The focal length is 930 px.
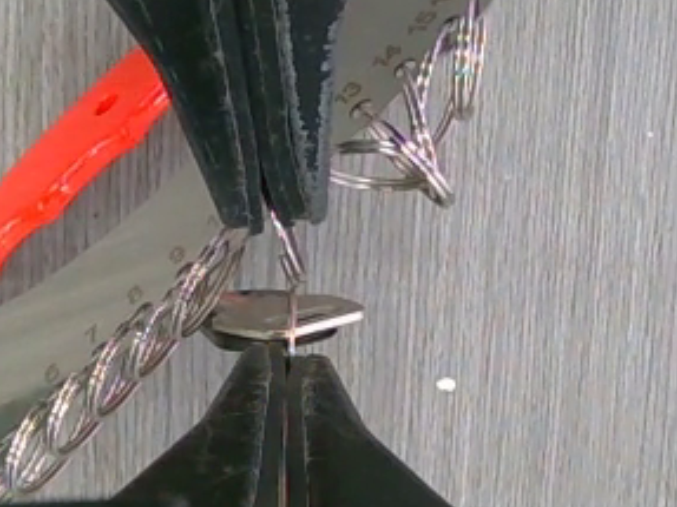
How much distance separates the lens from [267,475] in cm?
9.1

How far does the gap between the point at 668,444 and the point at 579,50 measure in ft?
0.421

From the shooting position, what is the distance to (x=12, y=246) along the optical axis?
20.6 centimetres

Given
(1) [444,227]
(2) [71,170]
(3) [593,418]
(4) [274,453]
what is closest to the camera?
(4) [274,453]

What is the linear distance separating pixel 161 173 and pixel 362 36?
0.080 meters

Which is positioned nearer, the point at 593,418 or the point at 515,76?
the point at 515,76

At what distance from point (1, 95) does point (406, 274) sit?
0.377 feet

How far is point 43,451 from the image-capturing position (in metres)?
0.157

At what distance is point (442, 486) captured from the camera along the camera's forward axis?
271mm

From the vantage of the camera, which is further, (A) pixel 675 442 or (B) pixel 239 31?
(A) pixel 675 442

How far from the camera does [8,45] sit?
0.212 meters

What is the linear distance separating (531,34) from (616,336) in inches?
3.73

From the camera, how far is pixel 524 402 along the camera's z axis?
27.6 cm

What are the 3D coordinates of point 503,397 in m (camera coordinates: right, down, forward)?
(0.048, 0.042, 0.273)

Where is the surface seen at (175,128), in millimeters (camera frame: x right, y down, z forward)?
(-40, -31, 226)

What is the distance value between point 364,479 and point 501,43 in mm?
189

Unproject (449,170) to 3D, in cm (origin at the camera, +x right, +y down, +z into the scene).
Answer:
(3.0, -2.3, 25.6)

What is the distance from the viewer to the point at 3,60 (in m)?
0.212

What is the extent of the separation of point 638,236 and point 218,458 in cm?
21.3

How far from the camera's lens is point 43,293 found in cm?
17.7

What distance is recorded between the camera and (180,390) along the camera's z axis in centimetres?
24.0

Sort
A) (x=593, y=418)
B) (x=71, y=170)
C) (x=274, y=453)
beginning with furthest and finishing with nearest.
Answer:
(x=593, y=418), (x=71, y=170), (x=274, y=453)
